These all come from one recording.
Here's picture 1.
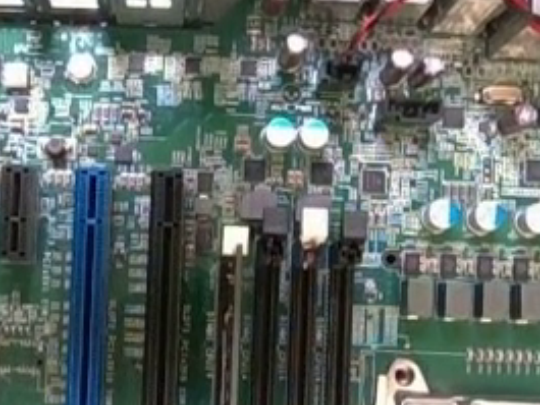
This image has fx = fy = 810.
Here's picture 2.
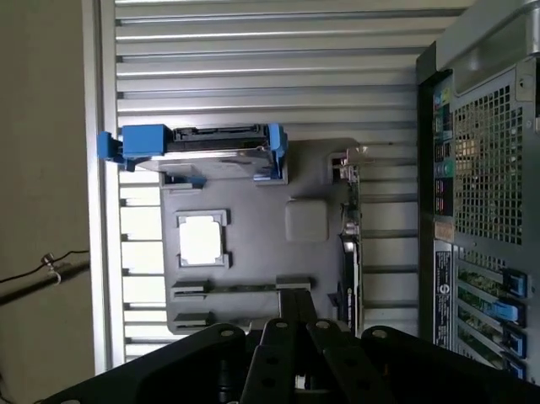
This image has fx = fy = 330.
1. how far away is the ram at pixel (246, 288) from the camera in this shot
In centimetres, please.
36.2
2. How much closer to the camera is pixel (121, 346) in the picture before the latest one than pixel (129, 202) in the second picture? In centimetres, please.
16.0
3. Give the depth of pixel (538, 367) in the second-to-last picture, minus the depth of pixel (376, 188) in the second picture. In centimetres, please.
-13.4
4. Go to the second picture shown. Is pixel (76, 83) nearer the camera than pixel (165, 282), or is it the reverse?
pixel (165, 282)
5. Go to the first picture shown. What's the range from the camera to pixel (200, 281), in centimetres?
22.3
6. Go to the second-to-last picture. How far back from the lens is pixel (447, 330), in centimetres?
22.9
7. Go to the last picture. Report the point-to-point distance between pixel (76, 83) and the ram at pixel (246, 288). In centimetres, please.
120.7
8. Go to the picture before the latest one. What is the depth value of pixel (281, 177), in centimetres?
23.0
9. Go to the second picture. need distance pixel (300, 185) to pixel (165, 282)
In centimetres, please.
18.5
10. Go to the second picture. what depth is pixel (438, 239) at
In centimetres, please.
34.5
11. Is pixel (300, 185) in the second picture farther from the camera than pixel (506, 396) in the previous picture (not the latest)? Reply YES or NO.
YES
